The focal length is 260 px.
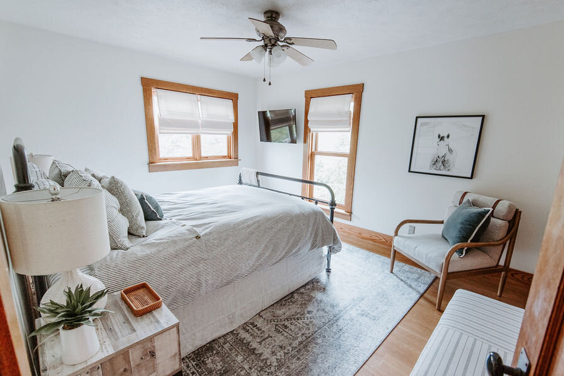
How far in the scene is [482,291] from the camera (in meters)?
2.46

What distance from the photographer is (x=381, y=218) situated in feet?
11.7

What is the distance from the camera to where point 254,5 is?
221 cm

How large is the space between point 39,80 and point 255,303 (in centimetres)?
327

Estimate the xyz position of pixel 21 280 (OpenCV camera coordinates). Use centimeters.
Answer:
(-117, 42, 119)

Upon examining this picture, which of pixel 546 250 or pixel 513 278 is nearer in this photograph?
pixel 546 250

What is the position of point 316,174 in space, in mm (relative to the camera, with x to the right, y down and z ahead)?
(607, -227, 4394)

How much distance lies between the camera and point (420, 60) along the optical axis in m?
3.04

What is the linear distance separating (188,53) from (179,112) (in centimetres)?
84

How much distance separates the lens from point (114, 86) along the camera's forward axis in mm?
3397

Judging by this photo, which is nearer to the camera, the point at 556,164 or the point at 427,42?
the point at 556,164

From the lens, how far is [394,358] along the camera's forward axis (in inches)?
66.8

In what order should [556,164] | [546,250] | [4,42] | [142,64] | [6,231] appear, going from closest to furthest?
[546,250] → [6,231] → [556,164] → [4,42] → [142,64]

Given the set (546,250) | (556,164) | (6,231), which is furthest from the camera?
(556,164)

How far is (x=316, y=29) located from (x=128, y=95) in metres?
2.54

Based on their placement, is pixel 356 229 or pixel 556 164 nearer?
pixel 556 164

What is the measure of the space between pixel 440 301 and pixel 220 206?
213 centimetres

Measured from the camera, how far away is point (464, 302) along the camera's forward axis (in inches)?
59.6

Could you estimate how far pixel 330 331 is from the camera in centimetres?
193

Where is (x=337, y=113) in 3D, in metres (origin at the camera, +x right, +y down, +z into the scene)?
(0.83, -1.09, 3.81)

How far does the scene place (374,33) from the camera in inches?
105

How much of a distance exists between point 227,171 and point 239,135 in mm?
715

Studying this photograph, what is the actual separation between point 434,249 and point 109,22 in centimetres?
382
